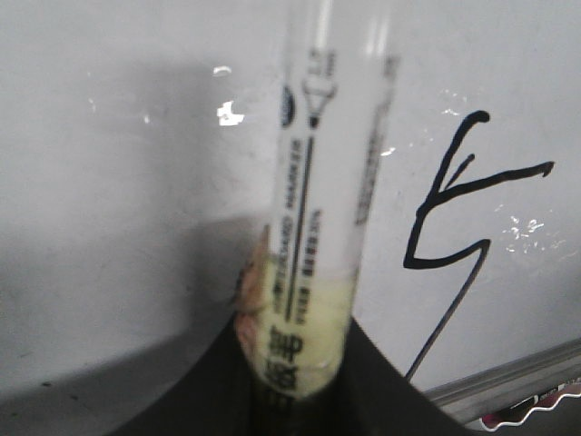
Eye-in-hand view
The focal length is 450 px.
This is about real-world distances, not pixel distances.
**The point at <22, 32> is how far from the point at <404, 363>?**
152 mm

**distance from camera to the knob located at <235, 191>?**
Not in the image

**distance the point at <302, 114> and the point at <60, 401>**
104 mm

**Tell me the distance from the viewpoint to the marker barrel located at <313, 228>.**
67 mm

